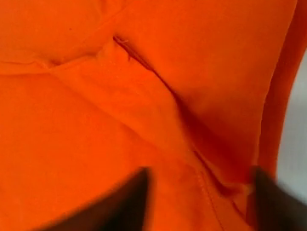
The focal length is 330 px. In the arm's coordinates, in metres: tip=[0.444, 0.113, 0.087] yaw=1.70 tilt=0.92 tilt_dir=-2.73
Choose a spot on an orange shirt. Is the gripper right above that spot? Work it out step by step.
Orange shirt: pixel (31, 96)
Spot straight below the gripper: (234, 156)
Offset right in the picture ≈ -0.171 m
Offset up in the picture ≈ 0.043 m
Picture right, in the arm's axes = (cos(yaw), sin(yaw)) = (cos(1.70), sin(1.70)) = (-0.129, 0.992)
Picture up, in the arm's axes = (-sin(yaw), cos(yaw)) = (-0.992, -0.129)
Move = offset right × picture right + offset up × picture up = -0.171 × (-0.129, 0.992) + 0.043 × (-0.992, -0.129) = (-0.021, -0.175) m
Target = tip + move = (0.444, 0.113) + (-0.021, -0.175) = (0.423, -0.062) m
Length of the move = √((-0.021)² + (-0.175)²) = 0.176 m
Lined up (within 0.02 m)? 0.176 ≥ 0.02, so no
